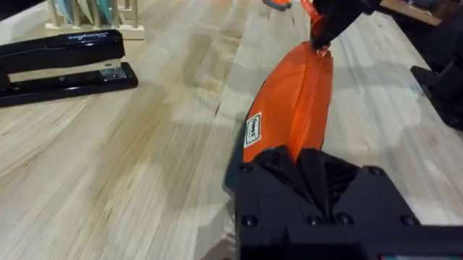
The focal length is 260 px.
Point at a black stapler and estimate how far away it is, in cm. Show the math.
Location: (66, 65)
Edge pixels: (60, 35), (69, 96)
Apparent size = √((69 − 60)² + (96 − 35)²) = 62 px
Physical size ≈ 6.3 cm
Depth = focal length × physical size / apparent size = 260 × 6.3 / 62 = 26.4 cm
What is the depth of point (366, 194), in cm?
11.5
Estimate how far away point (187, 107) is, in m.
0.32
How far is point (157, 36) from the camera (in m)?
0.43
